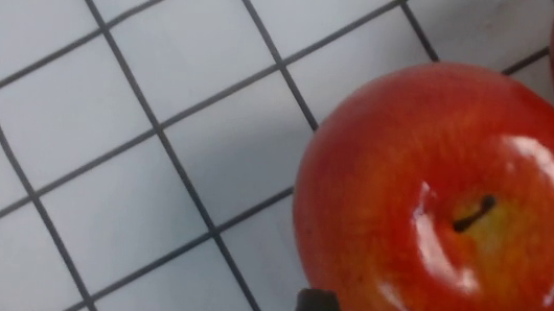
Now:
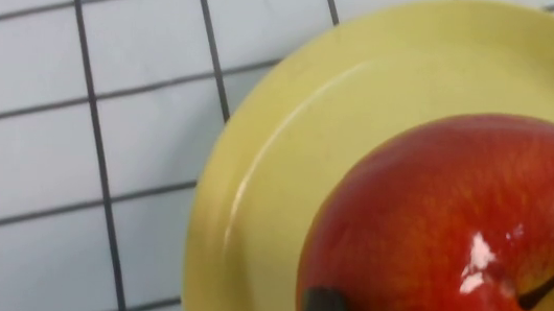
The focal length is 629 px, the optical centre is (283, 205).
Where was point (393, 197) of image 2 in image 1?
moved
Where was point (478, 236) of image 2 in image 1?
moved
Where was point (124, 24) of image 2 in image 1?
out of view
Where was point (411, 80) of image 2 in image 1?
out of view
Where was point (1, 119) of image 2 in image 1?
out of view
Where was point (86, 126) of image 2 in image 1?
out of view
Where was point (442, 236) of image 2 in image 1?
moved
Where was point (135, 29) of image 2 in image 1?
out of view
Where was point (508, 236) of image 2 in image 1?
moved
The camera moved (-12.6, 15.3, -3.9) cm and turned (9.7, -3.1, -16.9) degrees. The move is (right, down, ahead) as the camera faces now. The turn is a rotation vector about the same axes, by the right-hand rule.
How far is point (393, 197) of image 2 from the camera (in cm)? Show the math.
Same point in image 1: it moved, so can't triangulate
Depth ≈ 10.2 cm
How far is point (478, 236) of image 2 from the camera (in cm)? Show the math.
Same point in image 1: it moved, so can't triangulate
Depth ≈ 9.6 cm
